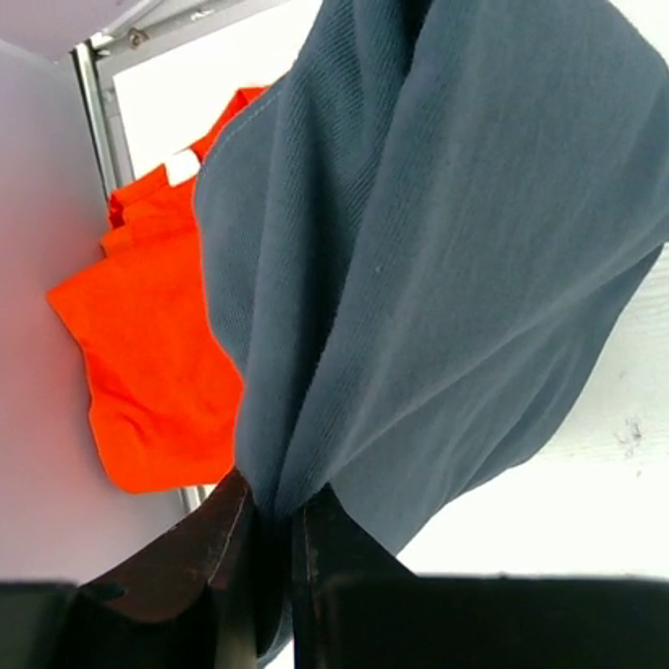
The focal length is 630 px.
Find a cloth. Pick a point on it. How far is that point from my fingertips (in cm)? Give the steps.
Where the fingertips would meet: pixel (281, 469), depth ~ 14.9 cm
Cloth: pixel (167, 387), depth ~ 42.9 cm
Forward = object depth - fingertip depth = 42.9 - 14.9 = 28.0 cm
Right of the fingertips ~ -8.8 cm
Down from the fingertips ~ -2.4 cm
Straight-line distance = sqrt(forward**2 + right**2 + down**2) = sqrt(28.0**2 + (-8.8)**2 + (-2.4)**2) = 29.4 cm
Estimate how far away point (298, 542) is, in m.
0.098
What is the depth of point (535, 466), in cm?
37.1
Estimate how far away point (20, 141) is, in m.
0.438
